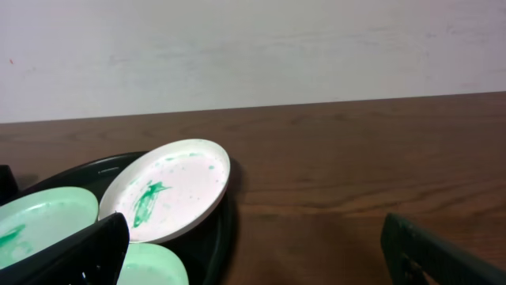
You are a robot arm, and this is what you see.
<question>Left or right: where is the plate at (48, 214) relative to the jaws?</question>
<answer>Left.</answer>
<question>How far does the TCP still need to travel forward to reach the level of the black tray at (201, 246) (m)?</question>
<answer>0.14 metres.</answer>
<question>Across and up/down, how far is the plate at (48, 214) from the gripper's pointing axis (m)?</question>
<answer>0.28 metres to the left; 0.17 metres down.</answer>
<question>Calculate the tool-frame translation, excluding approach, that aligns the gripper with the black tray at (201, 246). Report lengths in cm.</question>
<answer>6 centimetres to the left; 16 centimetres down.</answer>
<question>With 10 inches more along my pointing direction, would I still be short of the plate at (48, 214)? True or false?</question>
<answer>False.</answer>
